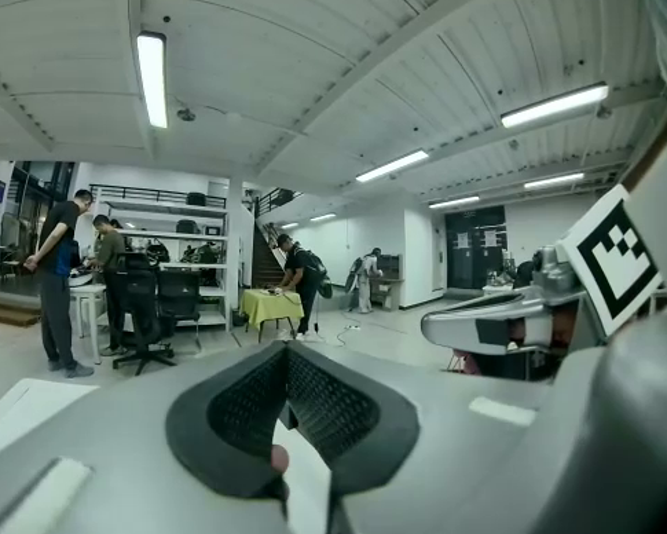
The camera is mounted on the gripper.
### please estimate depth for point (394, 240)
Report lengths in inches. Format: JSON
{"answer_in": 196.7}

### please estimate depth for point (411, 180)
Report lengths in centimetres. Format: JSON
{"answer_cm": 424.2}

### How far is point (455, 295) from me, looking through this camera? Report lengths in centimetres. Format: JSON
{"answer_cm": 618.6}

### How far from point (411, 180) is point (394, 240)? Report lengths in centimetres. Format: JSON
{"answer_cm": 142.7}

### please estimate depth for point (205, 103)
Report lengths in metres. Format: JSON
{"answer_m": 1.577}

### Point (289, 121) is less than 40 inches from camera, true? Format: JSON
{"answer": false}

